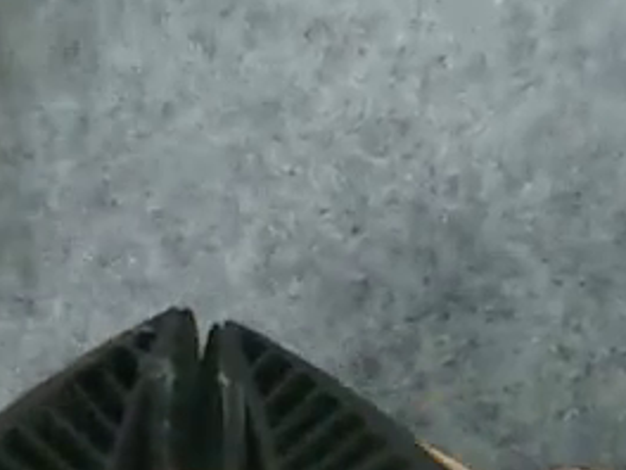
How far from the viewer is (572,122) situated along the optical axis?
0.748 feet

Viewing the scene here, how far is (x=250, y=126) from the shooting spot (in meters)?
0.206

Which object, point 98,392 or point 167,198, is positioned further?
point 167,198

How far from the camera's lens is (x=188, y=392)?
4.96 inches

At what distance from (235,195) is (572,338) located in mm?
82

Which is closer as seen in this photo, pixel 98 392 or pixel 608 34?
pixel 98 392

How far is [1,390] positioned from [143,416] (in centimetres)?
9.0

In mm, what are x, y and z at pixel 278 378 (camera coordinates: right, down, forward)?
(-4, 17, 125)

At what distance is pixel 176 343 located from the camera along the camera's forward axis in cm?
12.9

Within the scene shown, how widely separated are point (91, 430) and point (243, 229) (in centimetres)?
9.8

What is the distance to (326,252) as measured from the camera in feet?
0.702

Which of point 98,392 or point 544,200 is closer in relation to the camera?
point 98,392

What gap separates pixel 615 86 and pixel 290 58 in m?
0.073

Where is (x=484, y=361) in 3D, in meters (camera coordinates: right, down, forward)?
(0.036, 0.027, 0.228)

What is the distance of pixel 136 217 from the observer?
0.660ft

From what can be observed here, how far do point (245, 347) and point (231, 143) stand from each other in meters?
0.082

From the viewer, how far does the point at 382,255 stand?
21.8 centimetres

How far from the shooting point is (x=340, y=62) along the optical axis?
210 mm

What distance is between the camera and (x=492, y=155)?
0.223 m

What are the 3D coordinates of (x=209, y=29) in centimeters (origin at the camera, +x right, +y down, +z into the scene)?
(-2.0, -3.9, 20.1)
